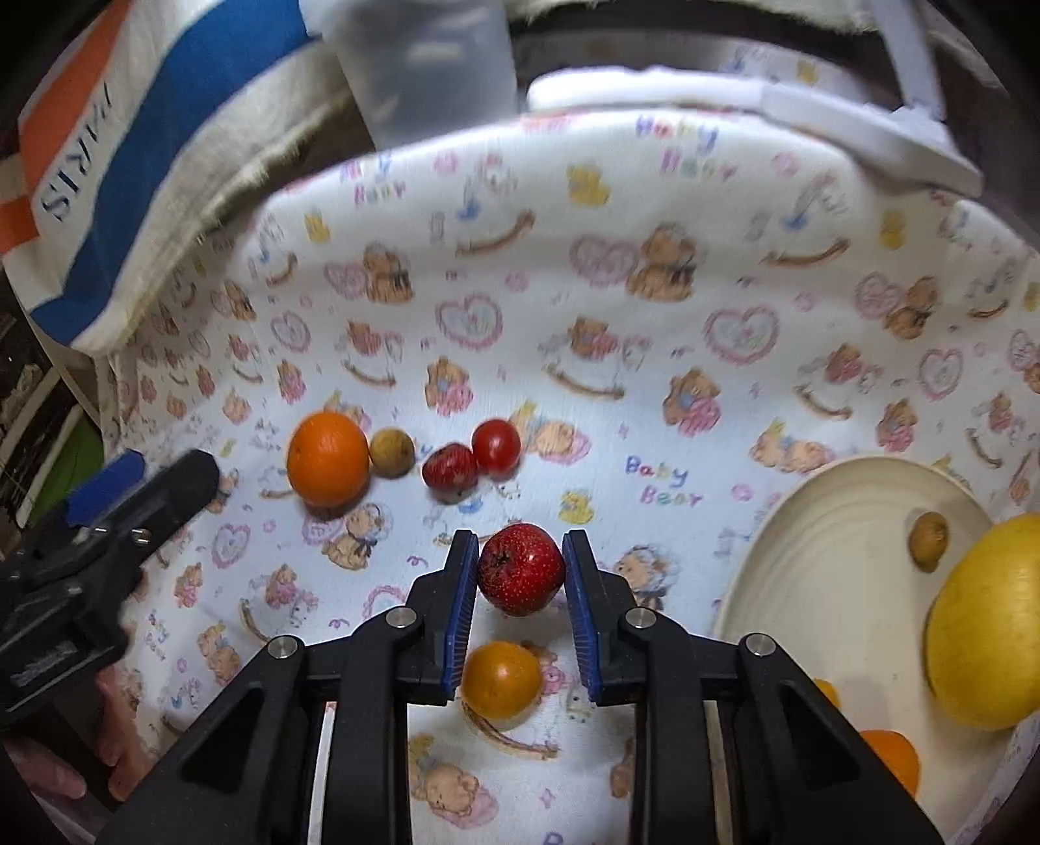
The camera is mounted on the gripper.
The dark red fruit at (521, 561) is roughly 2.6cm across.
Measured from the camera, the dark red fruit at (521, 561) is 11.0cm away.
